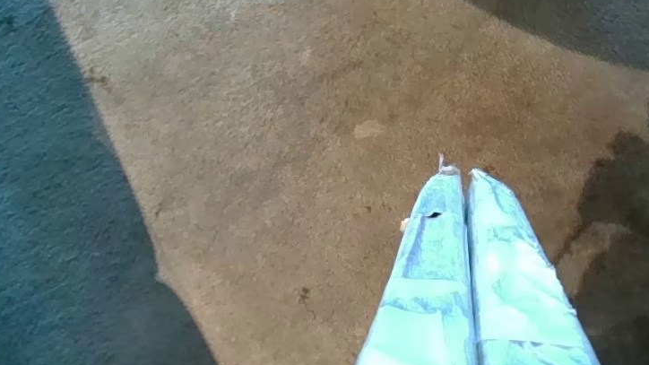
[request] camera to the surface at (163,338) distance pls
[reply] Roughly 61.5 centimeters.
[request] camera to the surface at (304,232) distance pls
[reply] Roughly 58.9 centimeters.
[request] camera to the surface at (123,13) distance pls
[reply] Roughly 62.5 centimeters.
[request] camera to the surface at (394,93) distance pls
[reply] Roughly 57.5 centimeters.
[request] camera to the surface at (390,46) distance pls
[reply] Roughly 57.6 centimeters.
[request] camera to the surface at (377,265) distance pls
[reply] Roughly 57.4 centimeters.
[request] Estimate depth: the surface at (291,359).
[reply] Roughly 59.1 centimeters.
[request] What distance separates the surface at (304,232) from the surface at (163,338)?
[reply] Roughly 18.3 centimeters.
